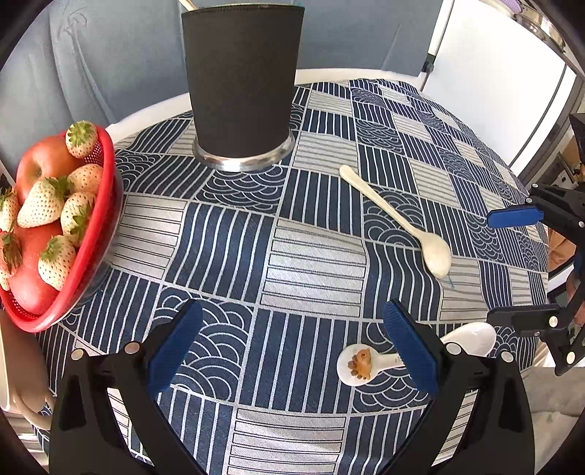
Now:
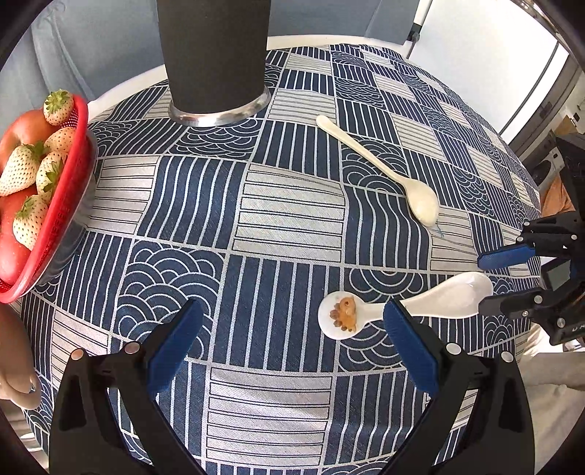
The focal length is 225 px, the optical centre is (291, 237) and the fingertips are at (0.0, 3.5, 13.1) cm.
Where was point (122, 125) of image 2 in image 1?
[145, 157]
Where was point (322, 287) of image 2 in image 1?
[341, 340]
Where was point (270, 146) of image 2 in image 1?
[296, 198]
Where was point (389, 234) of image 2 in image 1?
[404, 289]
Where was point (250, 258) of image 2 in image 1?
[277, 313]
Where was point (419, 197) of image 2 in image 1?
[434, 250]
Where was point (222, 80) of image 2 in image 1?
[248, 123]
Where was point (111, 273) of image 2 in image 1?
[138, 314]
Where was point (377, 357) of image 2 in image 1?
[386, 400]
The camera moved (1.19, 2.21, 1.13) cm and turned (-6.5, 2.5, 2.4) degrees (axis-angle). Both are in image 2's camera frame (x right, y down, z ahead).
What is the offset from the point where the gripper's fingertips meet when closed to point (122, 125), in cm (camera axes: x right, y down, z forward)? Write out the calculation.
In image 1: (145, 157)
Lens distortion: too large to triangulate
Depth ≈ 18.3 cm
Right of the camera ≈ -19.9 cm
Down from the camera ≈ -13.3 cm
Offset = (right, down, depth) - fingertips = (-19.9, -13.3, 18.3) - (0.0, 3.5, 13.1) = (-19.9, -16.8, 5.2) cm
Between the fingers? no
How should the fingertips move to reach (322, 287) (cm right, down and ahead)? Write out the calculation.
In image 1: (341, 340)
Lens distortion: too large to triangulate
Depth ≈ 14.2 cm
Right of the camera = (x - centre x) × depth / focal length = (322 - 291) × 14.2 / 225 = 2.0 cm
Down from the camera = (y - centre y) × depth / focal length = (287 - 237) × 14.2 / 225 = 3.2 cm
Offset = (right, down, depth) - fingertips = (2.0, 3.2, 14.2) - (0.0, 3.5, 13.1) = (2.0, -0.3, 1.1) cm
Between the fingers? maybe
